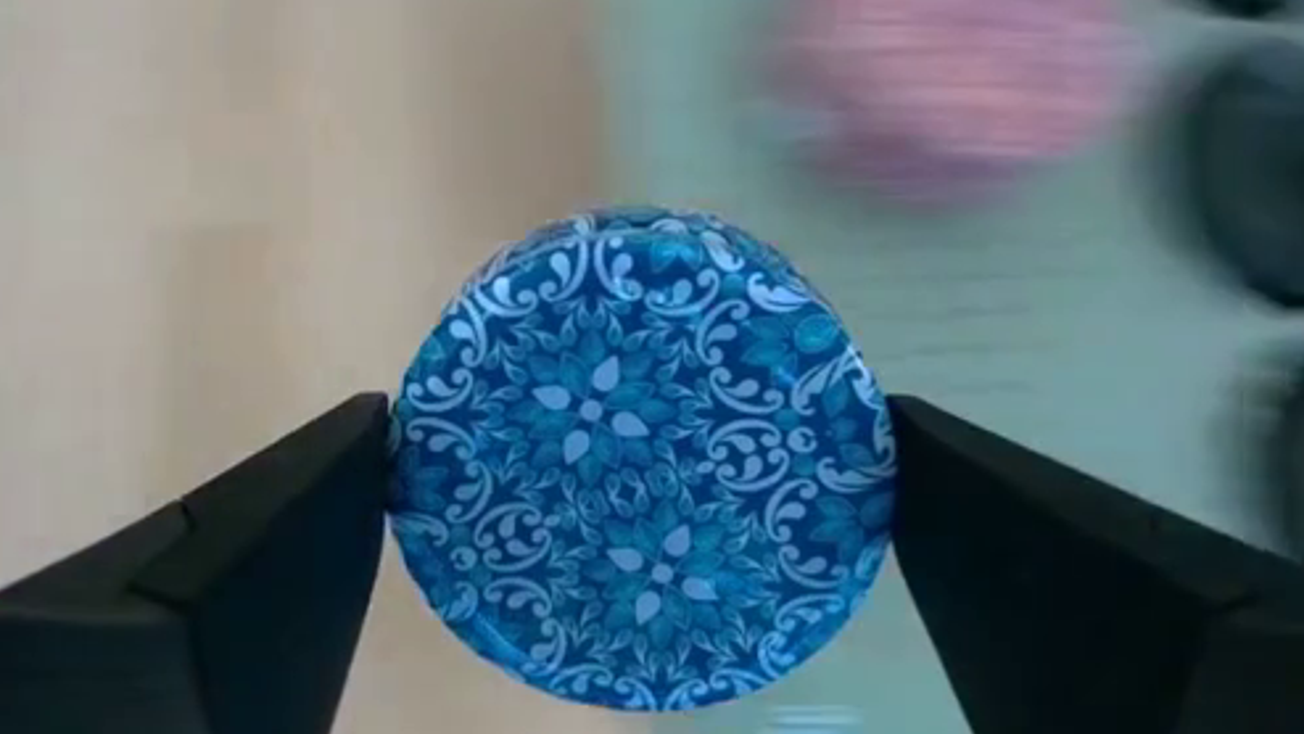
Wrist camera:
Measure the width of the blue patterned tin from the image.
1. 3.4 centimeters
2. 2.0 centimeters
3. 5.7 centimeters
3. 5.7 centimeters
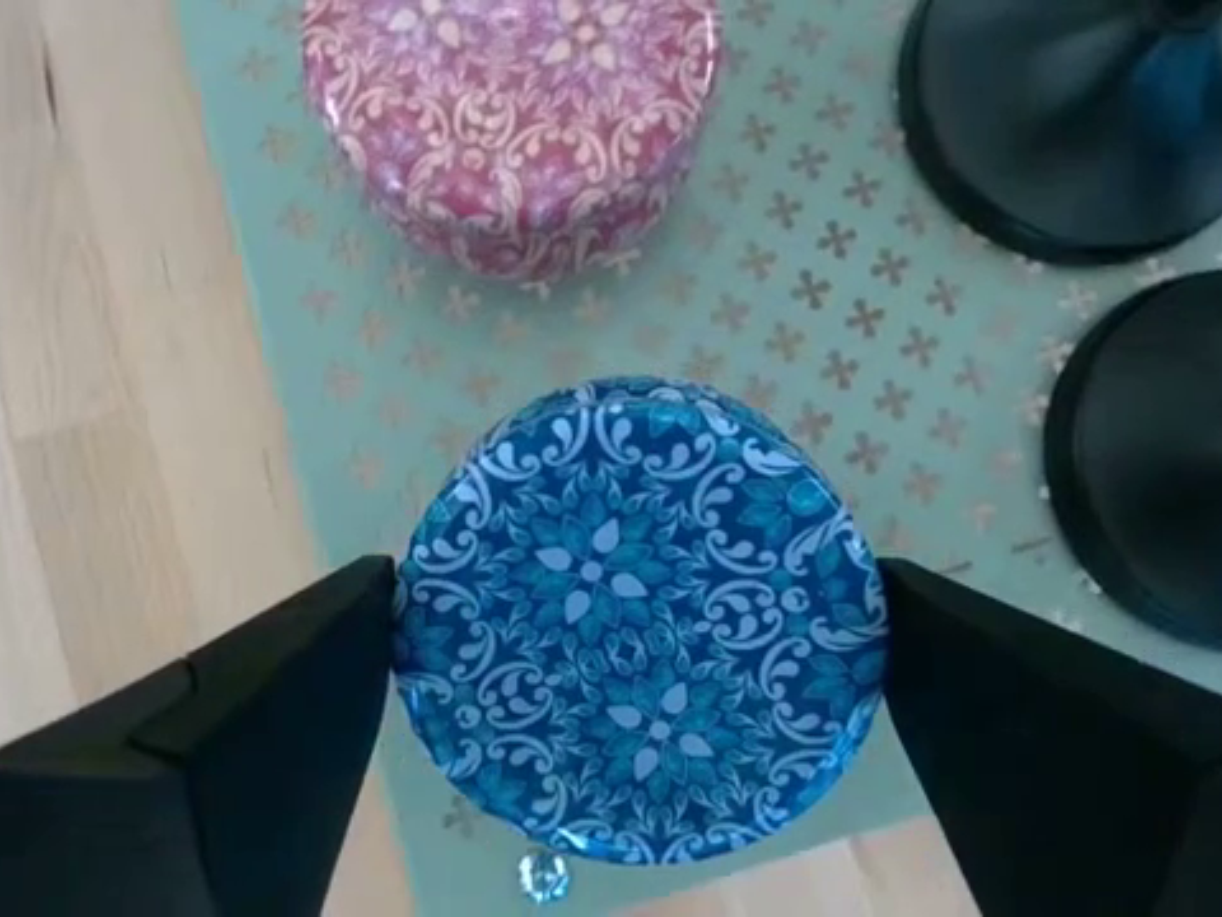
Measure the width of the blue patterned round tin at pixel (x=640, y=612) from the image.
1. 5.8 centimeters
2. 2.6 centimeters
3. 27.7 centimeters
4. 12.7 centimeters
1. 5.8 centimeters
